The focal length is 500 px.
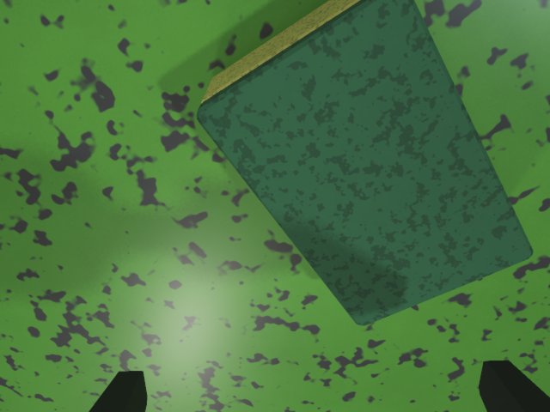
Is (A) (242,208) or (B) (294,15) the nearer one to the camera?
(B) (294,15)

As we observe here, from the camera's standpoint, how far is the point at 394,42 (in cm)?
11.9

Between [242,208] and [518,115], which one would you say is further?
[242,208]

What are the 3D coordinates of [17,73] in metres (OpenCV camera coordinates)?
(-0.081, -0.042, 0.156)

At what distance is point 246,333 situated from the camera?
216 millimetres

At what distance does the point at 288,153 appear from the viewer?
136 mm

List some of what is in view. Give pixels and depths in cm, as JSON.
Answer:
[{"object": "sponge", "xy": [366, 156], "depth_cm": 13.6}]

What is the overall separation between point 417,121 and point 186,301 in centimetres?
12.4

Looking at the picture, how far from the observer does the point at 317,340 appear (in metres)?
0.216

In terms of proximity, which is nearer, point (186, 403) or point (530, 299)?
point (530, 299)

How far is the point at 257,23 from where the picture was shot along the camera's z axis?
0.145 metres

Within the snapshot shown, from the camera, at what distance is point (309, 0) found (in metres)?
0.141

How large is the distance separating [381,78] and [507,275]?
0.111m

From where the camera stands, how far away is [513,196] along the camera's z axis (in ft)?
0.570

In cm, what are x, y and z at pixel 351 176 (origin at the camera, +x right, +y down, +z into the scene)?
(2.1, -0.8, 13.9)

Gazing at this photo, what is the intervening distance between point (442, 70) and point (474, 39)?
33 millimetres

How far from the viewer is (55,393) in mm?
244

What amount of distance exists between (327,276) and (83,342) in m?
0.127
